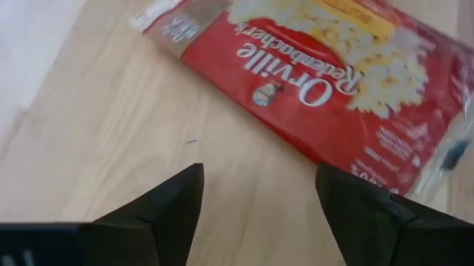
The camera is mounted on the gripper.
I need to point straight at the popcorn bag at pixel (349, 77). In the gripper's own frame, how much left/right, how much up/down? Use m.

right 0.047; up 0.041

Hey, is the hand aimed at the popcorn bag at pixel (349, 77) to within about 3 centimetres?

No

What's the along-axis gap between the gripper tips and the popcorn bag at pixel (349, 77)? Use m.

0.030

